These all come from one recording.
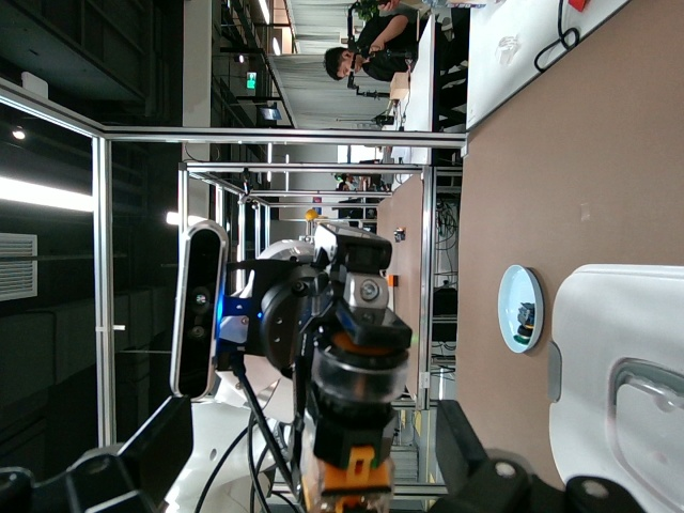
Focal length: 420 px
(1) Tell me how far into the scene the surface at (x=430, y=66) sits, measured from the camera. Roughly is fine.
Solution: 2218 mm
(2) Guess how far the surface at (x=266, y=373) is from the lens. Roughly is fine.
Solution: 350 mm
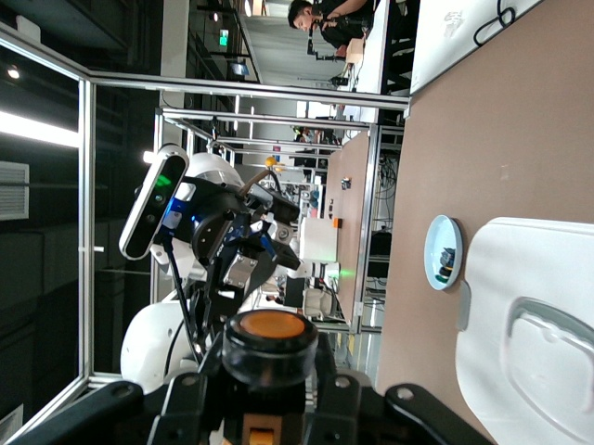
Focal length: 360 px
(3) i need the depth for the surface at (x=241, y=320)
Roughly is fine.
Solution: 140 mm
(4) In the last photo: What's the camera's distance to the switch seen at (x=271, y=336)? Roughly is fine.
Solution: 130 mm
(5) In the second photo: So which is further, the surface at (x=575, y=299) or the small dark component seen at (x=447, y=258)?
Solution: the small dark component seen at (x=447, y=258)
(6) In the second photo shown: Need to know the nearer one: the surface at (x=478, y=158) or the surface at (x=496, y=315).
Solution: the surface at (x=496, y=315)
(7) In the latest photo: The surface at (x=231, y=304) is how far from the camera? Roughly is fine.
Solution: 357 mm
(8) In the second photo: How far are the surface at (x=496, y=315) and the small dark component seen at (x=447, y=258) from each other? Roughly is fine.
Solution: 471 mm
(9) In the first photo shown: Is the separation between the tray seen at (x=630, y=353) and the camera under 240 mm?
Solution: no
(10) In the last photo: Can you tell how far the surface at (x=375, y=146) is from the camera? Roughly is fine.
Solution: 2079 mm
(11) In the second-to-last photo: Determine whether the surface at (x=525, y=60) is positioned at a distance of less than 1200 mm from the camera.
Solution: yes
